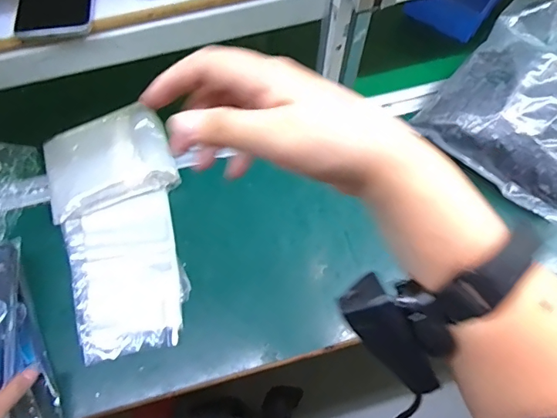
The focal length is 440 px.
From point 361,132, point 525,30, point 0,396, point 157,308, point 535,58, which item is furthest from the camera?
point 525,30

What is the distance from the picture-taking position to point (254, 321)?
1.842 feet

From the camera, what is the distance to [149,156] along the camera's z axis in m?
0.612

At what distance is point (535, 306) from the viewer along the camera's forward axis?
0.222 m

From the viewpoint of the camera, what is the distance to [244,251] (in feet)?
1.935

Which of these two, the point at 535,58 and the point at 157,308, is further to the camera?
the point at 535,58

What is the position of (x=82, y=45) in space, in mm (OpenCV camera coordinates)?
(-210, -174, 469)

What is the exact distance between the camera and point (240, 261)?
22.97 inches

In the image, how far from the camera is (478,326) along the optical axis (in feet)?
0.767

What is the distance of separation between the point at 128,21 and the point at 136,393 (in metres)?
0.417

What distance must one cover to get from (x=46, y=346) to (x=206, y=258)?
21.9 centimetres

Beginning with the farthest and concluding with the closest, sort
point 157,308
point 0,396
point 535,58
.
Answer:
point 535,58 → point 157,308 → point 0,396

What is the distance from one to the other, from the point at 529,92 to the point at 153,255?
53.7 cm

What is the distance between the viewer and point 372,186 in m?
0.230

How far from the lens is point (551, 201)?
1.920 feet

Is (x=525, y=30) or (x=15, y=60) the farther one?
(x=525, y=30)

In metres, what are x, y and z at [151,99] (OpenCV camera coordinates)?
(-0.074, -0.064, 0.258)

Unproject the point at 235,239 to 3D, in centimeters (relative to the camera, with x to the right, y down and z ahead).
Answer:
(-5.8, 4.1, 59.5)

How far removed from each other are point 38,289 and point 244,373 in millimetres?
292

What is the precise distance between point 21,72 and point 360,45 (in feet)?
1.244

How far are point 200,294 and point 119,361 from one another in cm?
12.3

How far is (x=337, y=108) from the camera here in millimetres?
223

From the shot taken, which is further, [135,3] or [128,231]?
[128,231]
